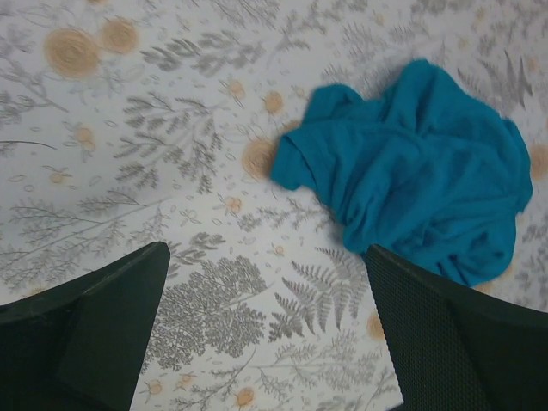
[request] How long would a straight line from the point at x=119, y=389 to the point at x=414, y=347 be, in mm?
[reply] ~90 millimetres
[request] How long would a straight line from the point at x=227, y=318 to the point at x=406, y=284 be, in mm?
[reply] ~263 millimetres
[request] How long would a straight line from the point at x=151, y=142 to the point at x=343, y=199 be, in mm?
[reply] ~187 millimetres
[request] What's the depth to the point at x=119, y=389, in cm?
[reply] ~10 centimetres
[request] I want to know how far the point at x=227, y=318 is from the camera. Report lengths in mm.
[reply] ~336 millimetres
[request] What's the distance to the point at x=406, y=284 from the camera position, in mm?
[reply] ~105 millimetres
